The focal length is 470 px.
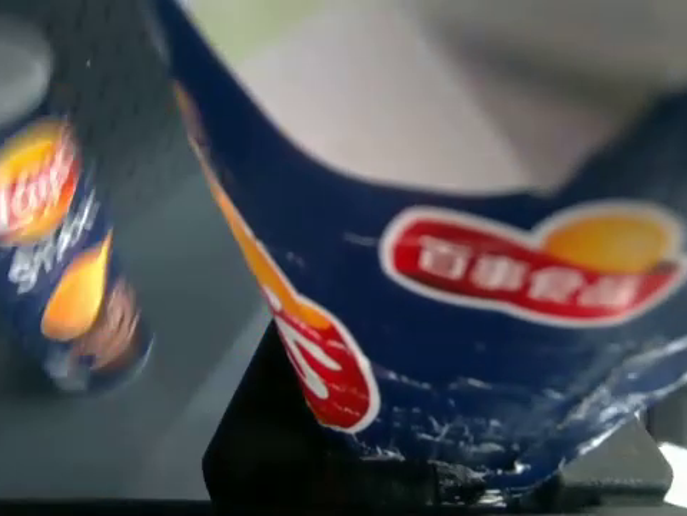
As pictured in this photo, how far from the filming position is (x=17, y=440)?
29.3 centimetres

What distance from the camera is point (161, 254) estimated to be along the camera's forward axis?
411mm

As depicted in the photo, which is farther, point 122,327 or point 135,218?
point 135,218

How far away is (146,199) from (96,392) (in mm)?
198

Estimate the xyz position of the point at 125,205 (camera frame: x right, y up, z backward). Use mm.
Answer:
(-193, 47, -431)

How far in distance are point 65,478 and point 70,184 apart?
0.176m

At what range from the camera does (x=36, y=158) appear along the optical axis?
203mm

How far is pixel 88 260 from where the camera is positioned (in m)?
0.256

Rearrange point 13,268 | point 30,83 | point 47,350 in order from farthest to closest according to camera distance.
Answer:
point 47,350 > point 13,268 > point 30,83

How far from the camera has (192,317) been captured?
0.369 meters

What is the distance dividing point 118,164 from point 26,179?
0.714ft

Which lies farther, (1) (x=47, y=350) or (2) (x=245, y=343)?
(2) (x=245, y=343)

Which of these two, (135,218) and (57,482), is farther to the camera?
(135,218)

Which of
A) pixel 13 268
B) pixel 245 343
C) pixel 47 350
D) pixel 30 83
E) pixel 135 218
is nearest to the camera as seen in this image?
pixel 30 83

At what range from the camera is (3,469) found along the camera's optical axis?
0.282 m

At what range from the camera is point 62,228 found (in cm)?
23.1

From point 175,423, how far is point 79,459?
0.183 feet

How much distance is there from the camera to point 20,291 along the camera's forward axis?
0.242m

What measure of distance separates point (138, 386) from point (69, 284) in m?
0.102

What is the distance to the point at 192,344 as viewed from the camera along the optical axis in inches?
13.86

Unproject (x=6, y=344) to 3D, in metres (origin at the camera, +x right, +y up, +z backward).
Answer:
(-0.232, -0.060, -0.336)

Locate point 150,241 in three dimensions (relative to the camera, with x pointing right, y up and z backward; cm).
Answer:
(-16.7, 1.4, -42.1)

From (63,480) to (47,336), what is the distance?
86 millimetres
